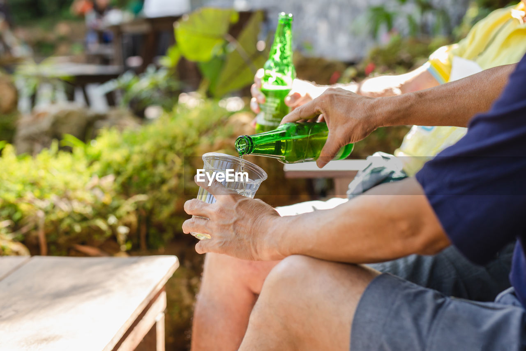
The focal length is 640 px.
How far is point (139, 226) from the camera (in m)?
1.689
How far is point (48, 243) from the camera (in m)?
1.537
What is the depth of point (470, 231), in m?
0.698
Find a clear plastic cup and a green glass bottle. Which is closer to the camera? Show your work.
Clear plastic cup: pixel (238, 186), depth ≈ 89.1 cm
Green glass bottle: pixel (276, 76), depth ≈ 113.6 cm
Depths: 89.1 < 113.6
Closer: clear plastic cup
